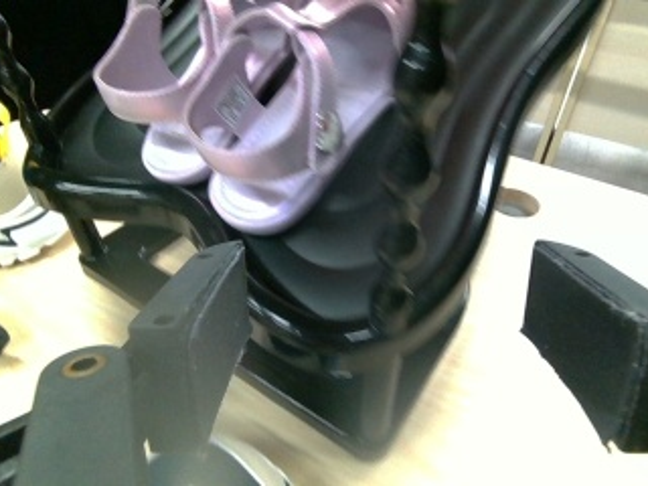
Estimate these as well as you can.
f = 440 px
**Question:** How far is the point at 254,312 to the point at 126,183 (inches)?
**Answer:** About 4.4 in.

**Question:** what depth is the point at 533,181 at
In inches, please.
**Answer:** About 17.1 in.

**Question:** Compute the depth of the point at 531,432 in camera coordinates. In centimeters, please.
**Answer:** About 24.3 cm.

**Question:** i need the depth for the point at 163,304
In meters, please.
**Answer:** About 0.076 m.

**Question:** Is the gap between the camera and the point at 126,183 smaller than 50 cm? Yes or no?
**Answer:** Yes.

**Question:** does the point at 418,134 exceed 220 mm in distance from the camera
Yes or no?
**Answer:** No.

